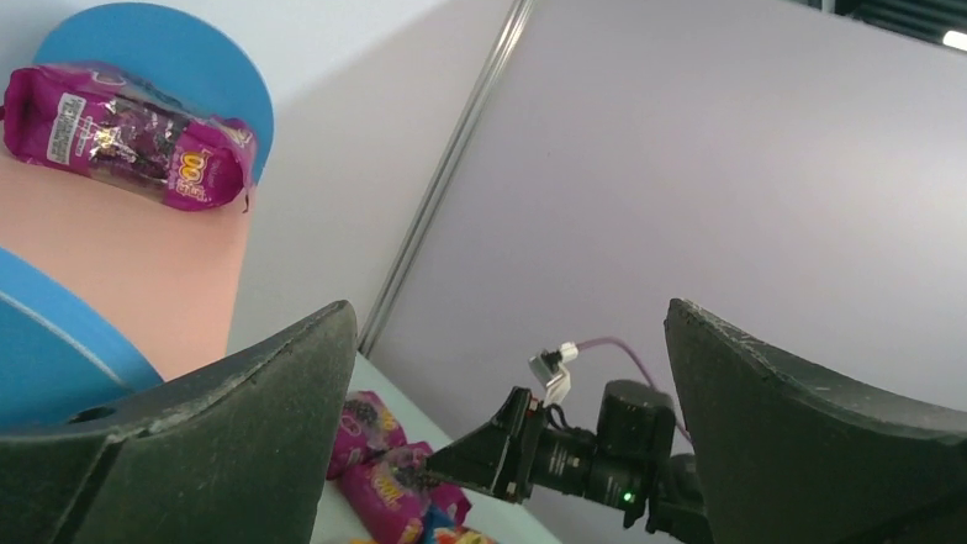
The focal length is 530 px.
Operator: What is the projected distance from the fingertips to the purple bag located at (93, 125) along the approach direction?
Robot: 0.232 m
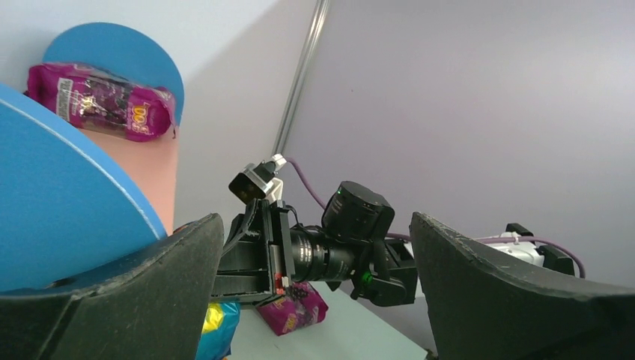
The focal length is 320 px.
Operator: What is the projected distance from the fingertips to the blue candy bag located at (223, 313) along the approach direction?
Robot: 0.008 m
